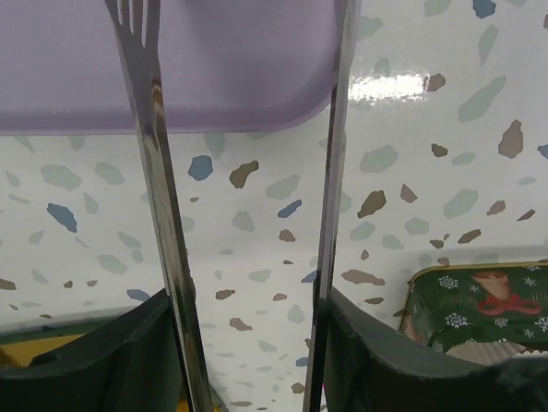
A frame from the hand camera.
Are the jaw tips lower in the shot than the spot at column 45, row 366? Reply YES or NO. NO.
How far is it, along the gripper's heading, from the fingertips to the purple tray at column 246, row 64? In the gripper's forward direction, the gap from the tips to the purple tray measures 71 millimeters.
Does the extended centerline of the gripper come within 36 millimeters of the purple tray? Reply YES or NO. NO
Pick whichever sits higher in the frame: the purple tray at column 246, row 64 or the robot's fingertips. In the frame, the purple tray at column 246, row 64 appears higher than the robot's fingertips.
